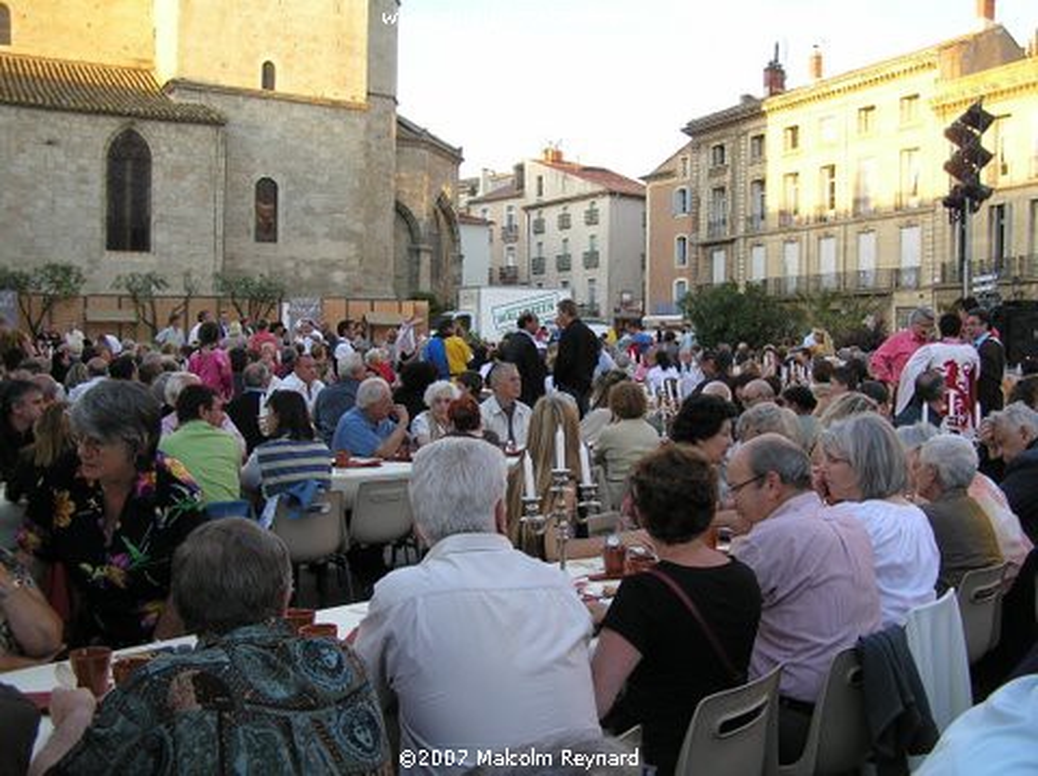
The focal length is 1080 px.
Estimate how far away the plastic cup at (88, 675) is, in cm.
271.1
